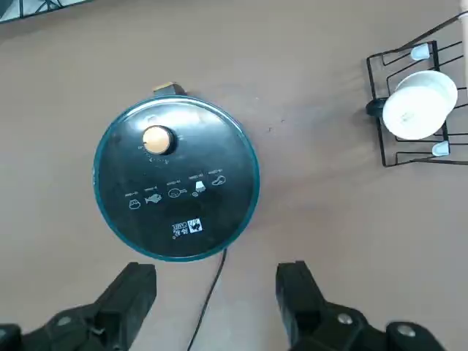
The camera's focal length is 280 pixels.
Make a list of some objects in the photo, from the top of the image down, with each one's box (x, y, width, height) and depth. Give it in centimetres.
black wire rack: [366, 12, 102, 155], 56.3 cm
white cup: [382, 71, 76, 69], 43.8 cm

